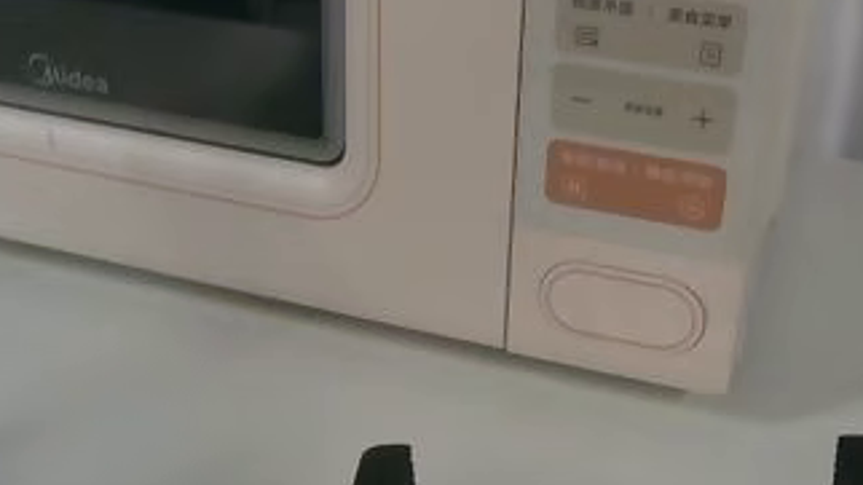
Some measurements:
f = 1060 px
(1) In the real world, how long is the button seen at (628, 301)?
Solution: 5.7 cm
